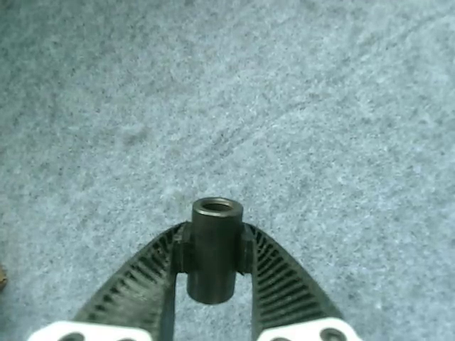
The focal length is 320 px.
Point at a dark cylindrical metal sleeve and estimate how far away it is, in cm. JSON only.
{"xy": [217, 216], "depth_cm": 10.9}
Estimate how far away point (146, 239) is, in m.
0.176
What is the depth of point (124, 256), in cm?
17.7
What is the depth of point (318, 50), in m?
0.176
